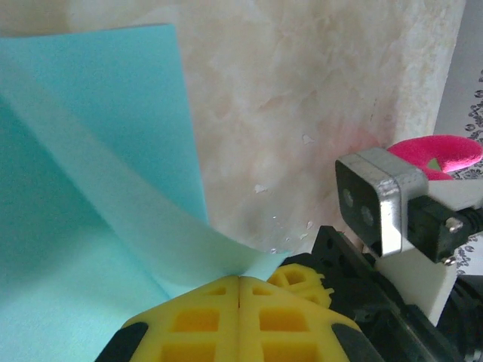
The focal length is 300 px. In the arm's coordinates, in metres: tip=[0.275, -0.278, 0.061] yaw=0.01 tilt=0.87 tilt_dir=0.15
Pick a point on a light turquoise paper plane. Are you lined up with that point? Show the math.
Light turquoise paper plane: pixel (106, 237)
Going straight down, the gripper lands at: (172, 252)
Gap right in the picture ≈ -0.019 m
Gap up in the picture ≈ 0.010 m
Picture right, in the arm's axes = (cos(yaw), sin(yaw)) = (cos(0.01), sin(0.01)) = (1.000, 0.010)
Picture up, in the arm's axes = (-sin(yaw), cos(yaw)) = (-0.010, 1.000)
Move = gap right × picture right + gap up × picture up = -0.019 × (1.000, 0.010) + 0.010 × (-0.010, 1.000) = (-0.019, 0.010) m
Goal = tip + move = (0.275, -0.278) + (-0.019, 0.010) = (0.256, -0.268) m
Distance to move = √((-0.019)² + 0.010²) = 0.021 m
Lined up (within 0.02 m)? 0.021 ≥ 0.02, so no
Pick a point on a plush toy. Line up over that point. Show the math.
Plush toy: pixel (440, 154)
Going straight down, the gripper lands at: (172, 252)
Gap right in the picture ≈ 0.286 m
Gap up in the picture ≈ -0.007 m (measured in the arm's xy plane; from this camera angle, the point appears above the landing spot)
Picture right, in the arm's axes = (cos(yaw), sin(yaw)) = (cos(0.01), sin(0.01)) = (1.000, 0.010)
Picture up, in the arm's axes = (-sin(yaw), cos(yaw)) = (-0.010, 1.000)
Move = gap right × picture right + gap up × picture up = 0.286 × (1.000, 0.010) + (-0.007) × (-0.010, 1.000) = (0.286, -0.004) m
Goal = tip + move = (0.275, -0.278) + (0.286, -0.004) = (0.561, -0.282) m
Distance to move = √(0.286² + (-0.004)²) = 0.286 m
Lined up before the move (within 0.02 m)? 0.286 ≥ 0.02, so no
